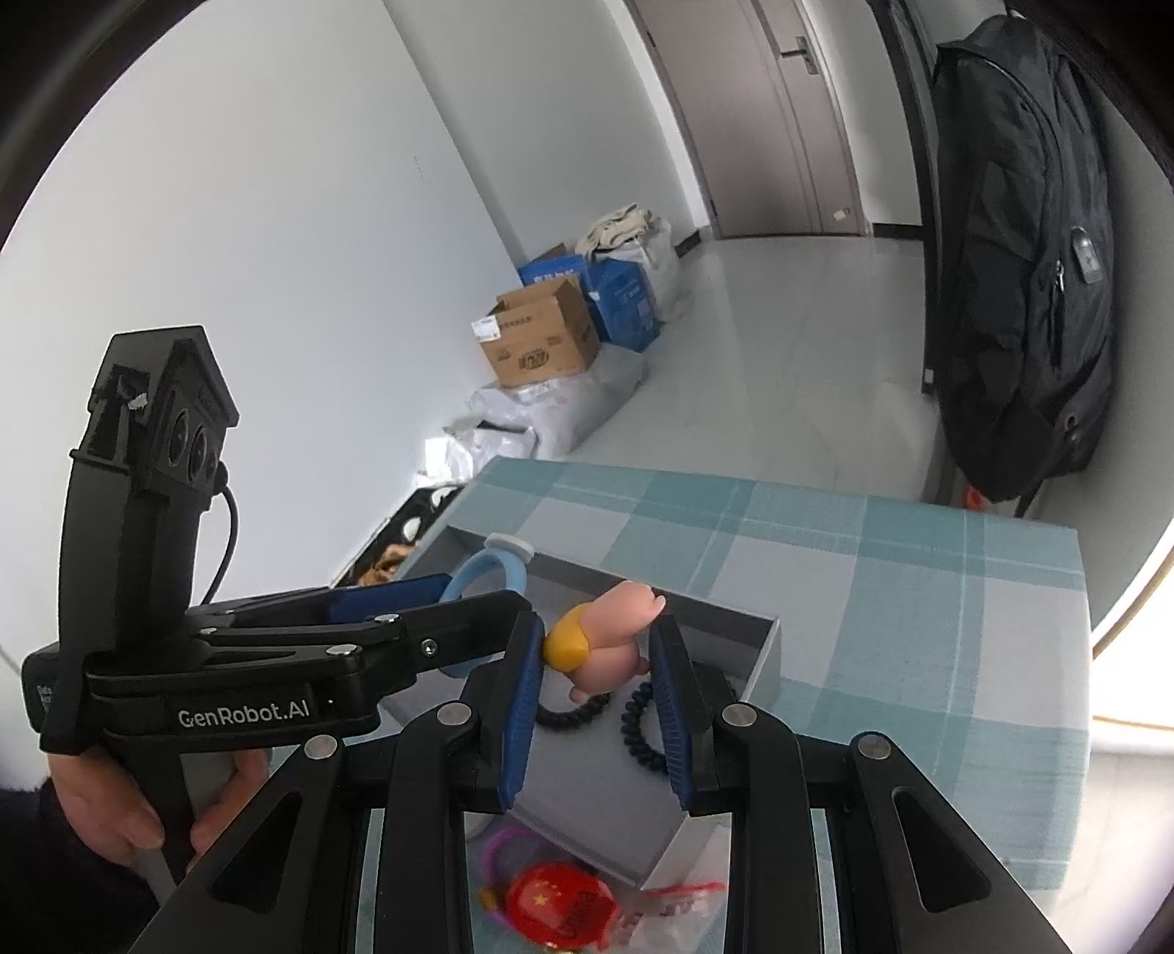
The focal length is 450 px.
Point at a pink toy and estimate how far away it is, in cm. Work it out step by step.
Pixel: (588, 643)
Endpoints: (557, 669), (660, 613)
Size in pixels = sqrt((660 - 557)**2 + (669 - 613)**2) = 117 px
Physical size ~ 2.9 cm
Depth = focal length * physical size / size in pixels = 450 * 2.9 / 117 = 11.2 cm
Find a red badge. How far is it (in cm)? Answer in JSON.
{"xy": [572, 899], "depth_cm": 12.4}
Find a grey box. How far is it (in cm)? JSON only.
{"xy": [588, 796], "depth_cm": 16.8}
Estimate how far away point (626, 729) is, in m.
0.182
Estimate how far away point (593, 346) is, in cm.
115.0
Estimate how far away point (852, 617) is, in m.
0.184
